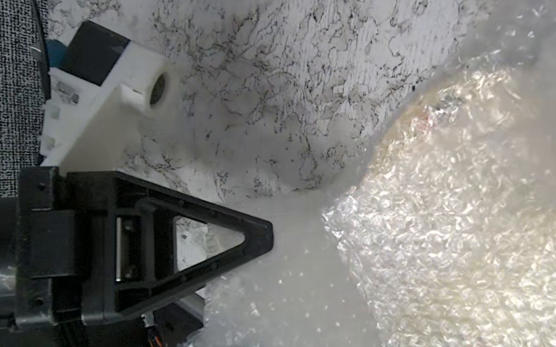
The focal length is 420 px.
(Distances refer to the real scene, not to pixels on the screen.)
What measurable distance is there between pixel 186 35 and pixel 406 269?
0.940 ft

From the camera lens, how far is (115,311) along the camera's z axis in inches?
8.29

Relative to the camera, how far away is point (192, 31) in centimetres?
40.3

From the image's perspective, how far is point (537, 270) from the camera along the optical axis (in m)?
0.17

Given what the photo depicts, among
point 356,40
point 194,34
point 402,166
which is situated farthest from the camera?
point 194,34

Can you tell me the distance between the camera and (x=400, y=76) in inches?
9.62

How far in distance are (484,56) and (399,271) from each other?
0.12 metres

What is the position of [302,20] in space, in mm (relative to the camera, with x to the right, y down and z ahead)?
(21, -99, 306)

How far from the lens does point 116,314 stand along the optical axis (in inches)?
8.29

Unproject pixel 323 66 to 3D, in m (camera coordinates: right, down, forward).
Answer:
(0.033, -0.067, 0.291)

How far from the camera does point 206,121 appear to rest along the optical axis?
39.1 centimetres

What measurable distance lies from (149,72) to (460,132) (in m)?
0.17

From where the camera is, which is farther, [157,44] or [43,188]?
[157,44]

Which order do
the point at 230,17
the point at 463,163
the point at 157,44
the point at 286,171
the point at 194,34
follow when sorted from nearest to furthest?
1. the point at 463,163
2. the point at 286,171
3. the point at 230,17
4. the point at 194,34
5. the point at 157,44

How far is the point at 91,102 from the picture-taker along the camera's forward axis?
251 millimetres

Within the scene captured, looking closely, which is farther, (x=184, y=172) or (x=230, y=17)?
(x=184, y=172)

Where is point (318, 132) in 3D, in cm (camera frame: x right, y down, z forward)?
(3.0, -2.6, 29.5)

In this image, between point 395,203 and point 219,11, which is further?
point 219,11

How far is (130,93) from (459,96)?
171mm

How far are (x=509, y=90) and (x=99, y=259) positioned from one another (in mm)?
208

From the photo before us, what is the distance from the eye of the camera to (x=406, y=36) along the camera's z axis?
242mm

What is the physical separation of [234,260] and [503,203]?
0.468ft

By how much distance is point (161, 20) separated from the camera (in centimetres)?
43.9
